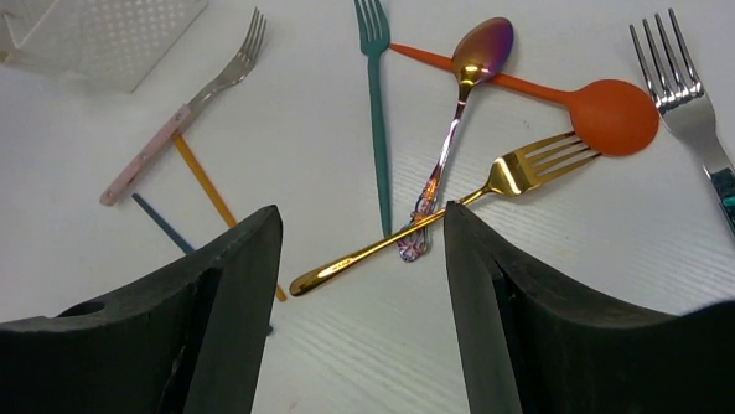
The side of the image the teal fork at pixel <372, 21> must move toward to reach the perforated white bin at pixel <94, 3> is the left.
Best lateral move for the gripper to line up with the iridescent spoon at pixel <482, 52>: right.
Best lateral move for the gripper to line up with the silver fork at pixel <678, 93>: right.
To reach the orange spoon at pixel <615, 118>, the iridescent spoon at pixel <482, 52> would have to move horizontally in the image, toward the right.
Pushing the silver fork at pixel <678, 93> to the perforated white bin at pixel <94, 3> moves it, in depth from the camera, farther
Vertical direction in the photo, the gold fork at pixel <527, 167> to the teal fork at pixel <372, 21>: up.
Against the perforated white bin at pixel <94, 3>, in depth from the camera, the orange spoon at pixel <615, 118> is closer.
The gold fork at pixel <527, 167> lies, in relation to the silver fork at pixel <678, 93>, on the left side of it in the image.
